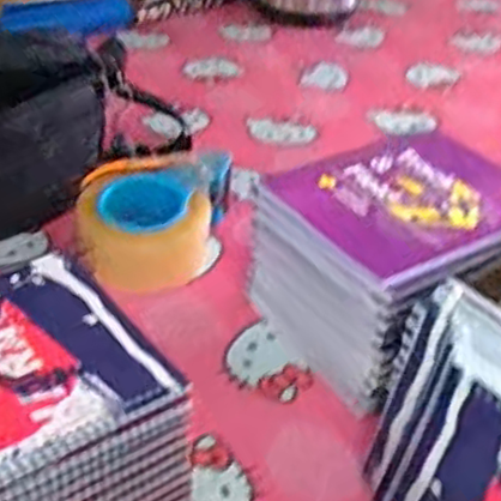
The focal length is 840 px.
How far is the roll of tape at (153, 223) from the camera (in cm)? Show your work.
Endpoints: (74, 209), (226, 208)
Physical span ≈ 14.2 cm
Span in the image = √((226 - 74)² + (209 - 208)²) = 152 px
Depth = focal length · physical span / span in the image = 840 · 14.2 / 152 = 78.5 cm
